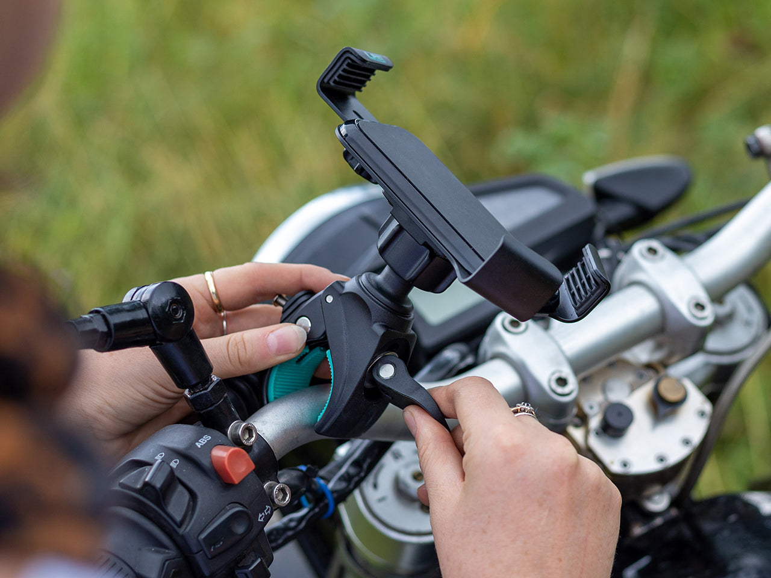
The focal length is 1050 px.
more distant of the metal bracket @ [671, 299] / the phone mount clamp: metal bracket
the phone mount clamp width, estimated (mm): 129
